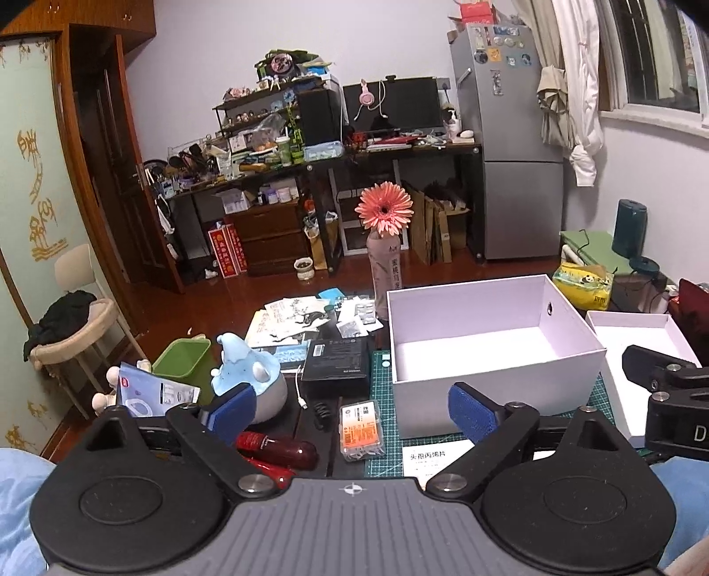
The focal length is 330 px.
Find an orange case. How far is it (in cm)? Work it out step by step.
Pixel: (361, 425)
Opposite edges: (339, 433), (382, 428)
Span in the image = sqrt((382 - 339)**2 + (433 - 428)**2) = 43 px
Actual span ~ 5.6 cm
Depth = focal length * actual span / span in the image = 330 * 5.6 / 43 = 43.0 cm
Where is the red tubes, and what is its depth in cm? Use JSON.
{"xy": [277, 447], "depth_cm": 39.8}
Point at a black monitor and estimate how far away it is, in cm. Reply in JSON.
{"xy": [394, 106], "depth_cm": 177.3}
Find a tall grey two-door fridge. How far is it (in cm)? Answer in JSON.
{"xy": [505, 146], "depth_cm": 144.9}
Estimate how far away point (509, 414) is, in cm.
9.8
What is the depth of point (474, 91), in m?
1.37
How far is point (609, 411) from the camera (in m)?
0.36
